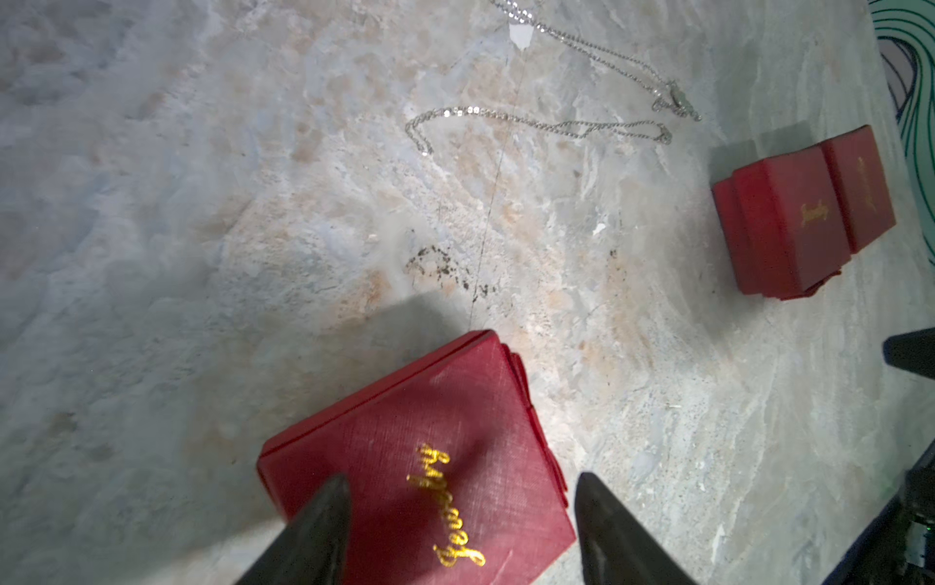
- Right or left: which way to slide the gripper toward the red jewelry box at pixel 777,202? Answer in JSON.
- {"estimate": "right"}
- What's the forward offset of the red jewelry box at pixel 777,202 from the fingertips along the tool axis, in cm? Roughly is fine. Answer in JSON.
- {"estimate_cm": 15}
